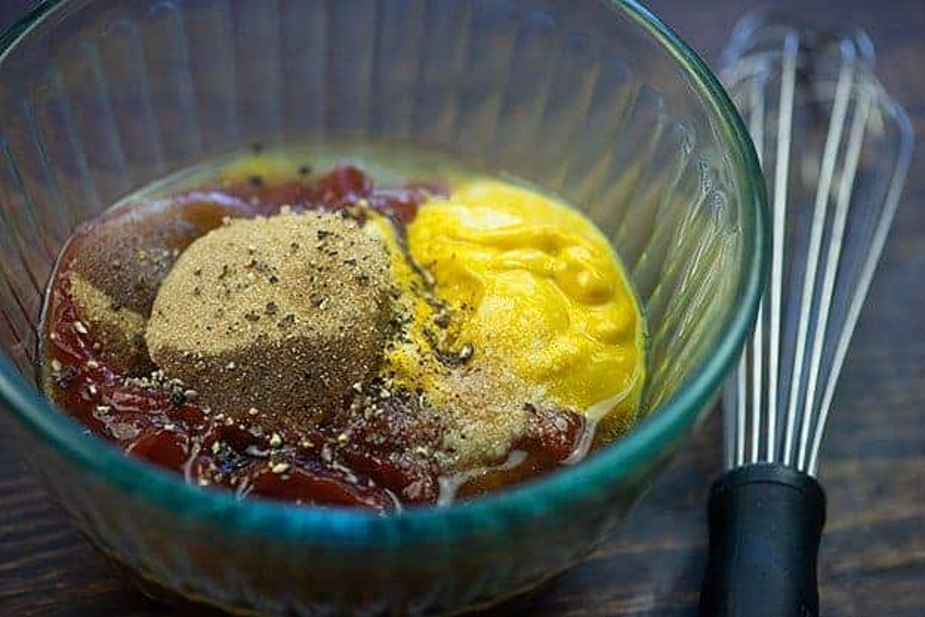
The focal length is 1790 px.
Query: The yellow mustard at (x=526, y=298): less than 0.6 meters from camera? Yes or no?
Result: yes
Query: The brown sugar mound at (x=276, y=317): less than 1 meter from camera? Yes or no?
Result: yes
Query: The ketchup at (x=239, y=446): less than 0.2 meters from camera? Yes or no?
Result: no
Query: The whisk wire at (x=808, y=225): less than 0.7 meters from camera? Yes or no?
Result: yes
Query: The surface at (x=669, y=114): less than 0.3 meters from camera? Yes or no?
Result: no
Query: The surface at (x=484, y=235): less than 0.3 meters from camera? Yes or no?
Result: no
